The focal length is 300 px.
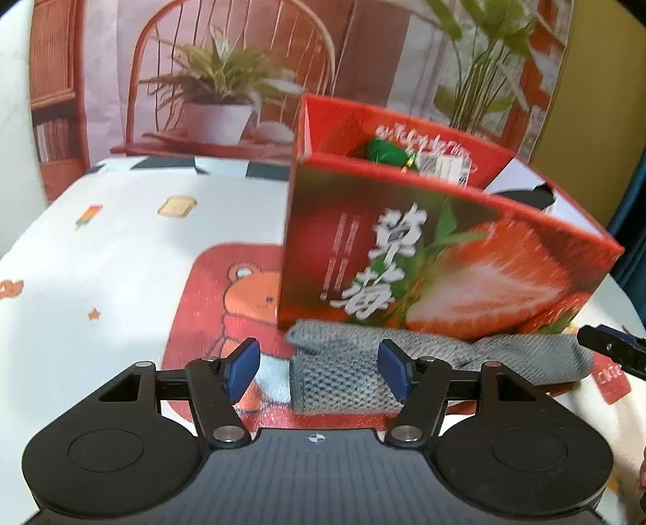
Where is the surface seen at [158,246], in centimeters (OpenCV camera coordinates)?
(-15.3, -2.6, 26.0)

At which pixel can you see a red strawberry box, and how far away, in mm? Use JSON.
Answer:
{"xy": [424, 259], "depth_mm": 172}

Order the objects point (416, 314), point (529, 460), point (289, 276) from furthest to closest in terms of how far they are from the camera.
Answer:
point (416, 314)
point (289, 276)
point (529, 460)

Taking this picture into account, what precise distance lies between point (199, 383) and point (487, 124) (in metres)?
0.693

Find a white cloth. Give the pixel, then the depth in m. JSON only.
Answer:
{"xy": [101, 263], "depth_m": 0.227}

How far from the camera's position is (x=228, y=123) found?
519mm

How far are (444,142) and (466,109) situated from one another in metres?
0.287

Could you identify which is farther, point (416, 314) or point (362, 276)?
point (416, 314)

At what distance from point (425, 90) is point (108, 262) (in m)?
0.592

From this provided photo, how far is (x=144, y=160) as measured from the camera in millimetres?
414

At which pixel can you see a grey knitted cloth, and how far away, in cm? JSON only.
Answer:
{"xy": [358, 378], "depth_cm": 15.4}

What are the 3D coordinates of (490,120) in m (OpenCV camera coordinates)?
(0.374, -0.330, 0.514)

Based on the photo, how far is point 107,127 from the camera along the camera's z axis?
47.6cm

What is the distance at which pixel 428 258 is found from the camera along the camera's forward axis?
172 millimetres

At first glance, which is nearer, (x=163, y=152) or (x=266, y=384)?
(x=266, y=384)

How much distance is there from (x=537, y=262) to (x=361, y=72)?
472mm

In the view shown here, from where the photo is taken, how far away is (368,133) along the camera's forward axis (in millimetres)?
327

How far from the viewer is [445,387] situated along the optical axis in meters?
0.080

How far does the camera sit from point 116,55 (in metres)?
0.376

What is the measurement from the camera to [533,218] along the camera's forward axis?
0.152 m
